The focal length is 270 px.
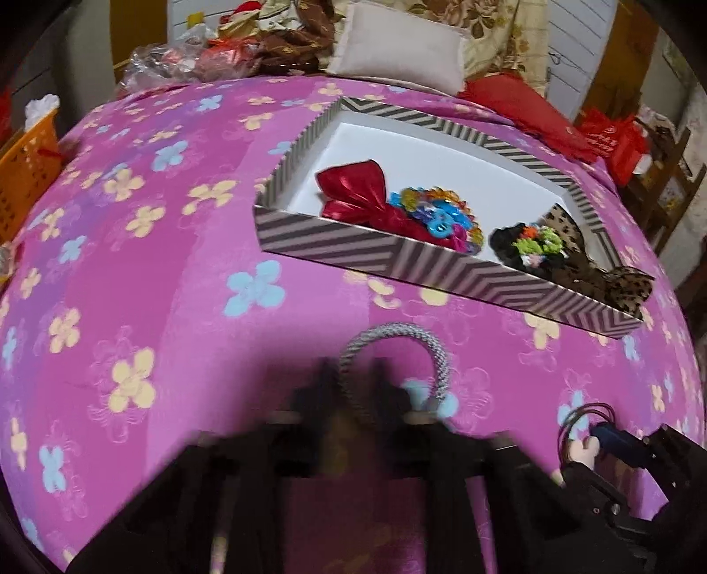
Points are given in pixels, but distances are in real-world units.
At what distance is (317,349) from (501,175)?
29.3 centimetres

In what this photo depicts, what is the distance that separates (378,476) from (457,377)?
66mm

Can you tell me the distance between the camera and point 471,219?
191 mm

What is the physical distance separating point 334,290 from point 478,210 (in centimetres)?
15.7

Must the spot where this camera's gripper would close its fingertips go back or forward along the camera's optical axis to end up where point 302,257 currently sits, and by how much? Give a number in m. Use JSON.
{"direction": "forward", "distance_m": 0.029}

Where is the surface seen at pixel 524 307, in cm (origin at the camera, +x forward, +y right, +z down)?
(15.9, 11.6, 0.7)

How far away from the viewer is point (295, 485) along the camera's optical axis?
0.318 feet

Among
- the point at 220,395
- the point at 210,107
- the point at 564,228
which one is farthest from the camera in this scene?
the point at 210,107

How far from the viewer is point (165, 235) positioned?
160mm

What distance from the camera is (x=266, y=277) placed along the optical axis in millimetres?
153

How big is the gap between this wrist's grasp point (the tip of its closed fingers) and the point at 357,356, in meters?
0.006

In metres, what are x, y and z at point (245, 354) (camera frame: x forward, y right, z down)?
(0.127, -0.054, 0.029)

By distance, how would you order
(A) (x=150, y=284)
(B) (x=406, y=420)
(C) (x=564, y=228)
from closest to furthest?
(B) (x=406, y=420) < (A) (x=150, y=284) < (C) (x=564, y=228)

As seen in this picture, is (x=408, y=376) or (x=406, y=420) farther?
(x=408, y=376)

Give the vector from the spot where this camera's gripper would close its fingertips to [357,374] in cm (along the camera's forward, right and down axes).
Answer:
(-0.1, 0.2, 0.3)

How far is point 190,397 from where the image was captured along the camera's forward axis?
11.0 centimetres

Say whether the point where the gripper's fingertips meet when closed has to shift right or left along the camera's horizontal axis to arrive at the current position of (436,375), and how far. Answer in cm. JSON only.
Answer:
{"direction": "right", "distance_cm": 4.3}

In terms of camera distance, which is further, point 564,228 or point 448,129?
point 448,129

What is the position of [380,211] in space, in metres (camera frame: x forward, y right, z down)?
(0.164, 0.017, -0.053)

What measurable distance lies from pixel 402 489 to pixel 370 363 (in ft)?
0.217

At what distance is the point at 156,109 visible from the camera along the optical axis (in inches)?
12.39

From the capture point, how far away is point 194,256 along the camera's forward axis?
15.4 centimetres

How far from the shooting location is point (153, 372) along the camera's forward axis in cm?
11.2

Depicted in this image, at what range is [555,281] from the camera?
16.6cm

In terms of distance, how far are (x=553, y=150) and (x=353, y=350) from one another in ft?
2.169

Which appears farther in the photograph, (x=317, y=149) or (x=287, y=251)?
(x=317, y=149)

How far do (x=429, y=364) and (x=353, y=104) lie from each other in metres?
0.287
